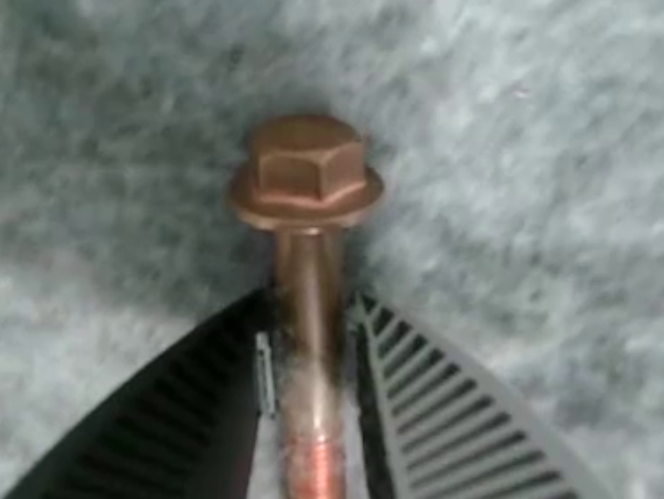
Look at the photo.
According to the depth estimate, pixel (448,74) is 4.0 inches from the camera.
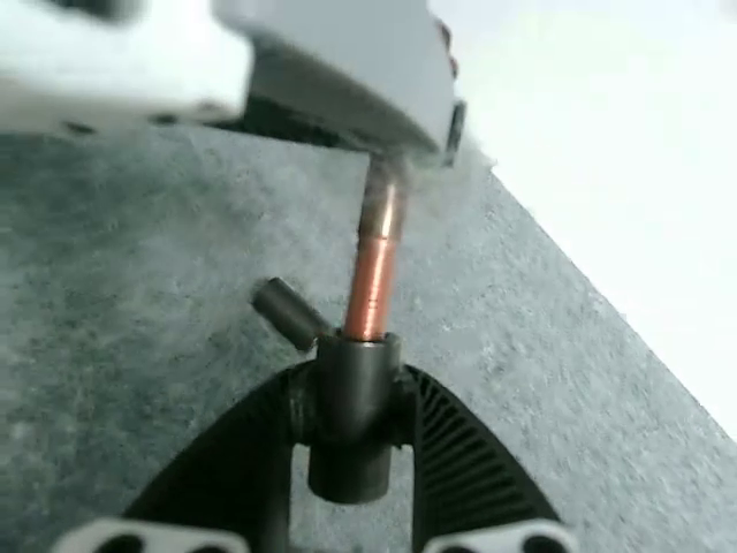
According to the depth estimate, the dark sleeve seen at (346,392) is 4.4 inches from the camera.
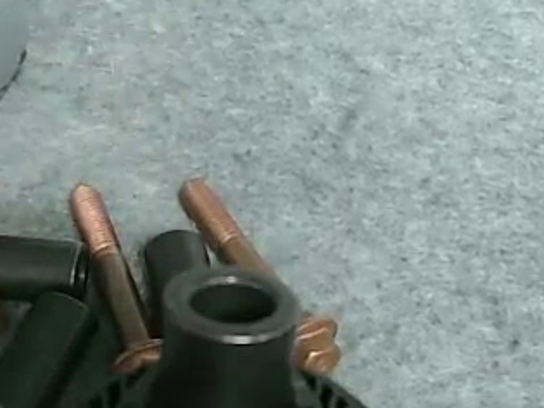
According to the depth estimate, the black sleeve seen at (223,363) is 4.1 inches from the camera.
